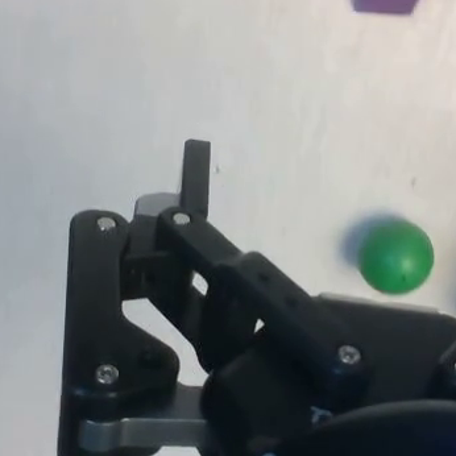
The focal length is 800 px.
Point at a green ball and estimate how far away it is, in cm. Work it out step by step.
Position in the image: (396, 253)
Opposite edges: (359, 257), (432, 257)
Span in pixels = 432 - 359 = 73 px
Physical span: about 4.2 cm
Distance from the camera = focal length * physical span / span in pixels = 800 * 4.2 / 73 = 46.0 cm
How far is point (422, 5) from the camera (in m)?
0.404
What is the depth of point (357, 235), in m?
0.489
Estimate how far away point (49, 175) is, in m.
0.469
